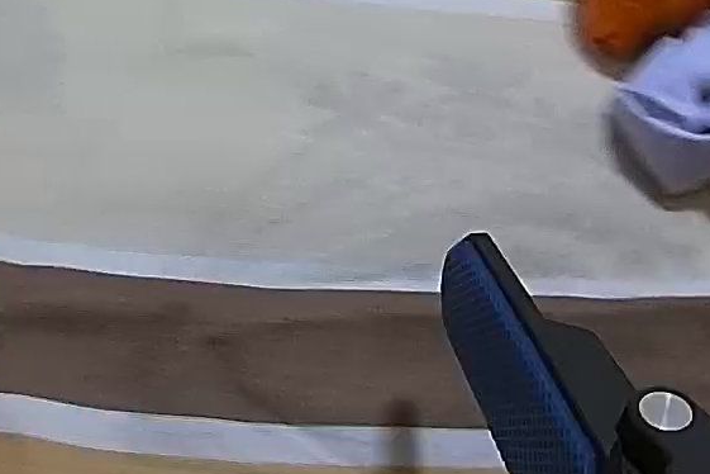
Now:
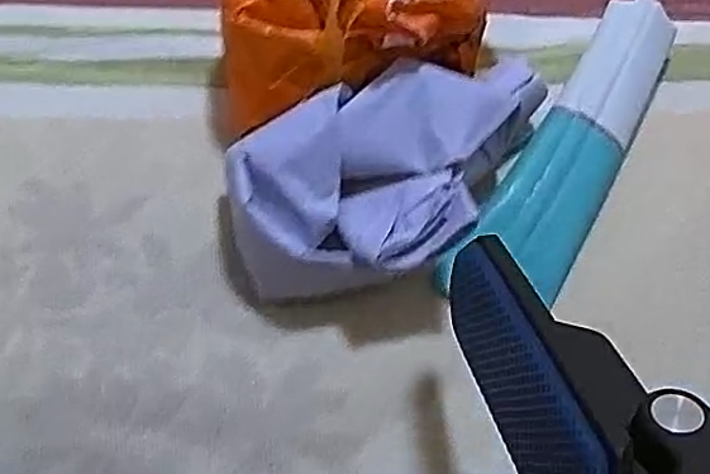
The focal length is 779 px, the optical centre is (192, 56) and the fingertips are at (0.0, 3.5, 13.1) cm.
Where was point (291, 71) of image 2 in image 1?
out of view
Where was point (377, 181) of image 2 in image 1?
out of view
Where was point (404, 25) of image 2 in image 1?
out of view
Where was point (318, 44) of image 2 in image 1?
out of view
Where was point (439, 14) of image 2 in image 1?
out of view
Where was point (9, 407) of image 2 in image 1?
[454, 211]
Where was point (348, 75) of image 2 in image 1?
[683, 6]
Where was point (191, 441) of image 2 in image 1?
[589, 241]
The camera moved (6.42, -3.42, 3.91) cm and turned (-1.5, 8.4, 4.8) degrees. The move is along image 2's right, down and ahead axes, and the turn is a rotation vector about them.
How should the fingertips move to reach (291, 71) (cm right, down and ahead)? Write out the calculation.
In image 1: out of view, so can't triangulate
Estimated depth ≈ 14.5 cm
Right of the camera = (x − centre x) × depth / focal length = (291 − 192) × 14.5 / 779 = 1.8 cm
Down from the camera = (y − centre y) × depth / focal length = (71 − 56) × 14.5 / 779 = 0.3 cm
From the fingertips = (right, down, depth) − fingertips = (1.8, 0.3, 14.5) − (0.0, 3.5, 13.1) = (1.8, -3.2, 1.4) cm
Between the fingers? no
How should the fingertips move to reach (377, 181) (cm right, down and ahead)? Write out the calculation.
In image 1: out of view, so can't triangulate
Estimated depth ≈ 13.1 cm
Right of the camera = (x − centre x) × depth / focal length = (377 − 192) × 13.1 / 779 = 3.1 cm
Down from the camera = (y − centre y) × depth / focal length = (181 − 56) × 13.1 / 779 = 2.1 cm
From the fingertips = (right, down, depth) − fingertips = (3.1, 2.1, 13.1) − (0.0, 3.5, 13.1) = (3.1, -1.4, 0.0) cm
Between the fingers? maybe
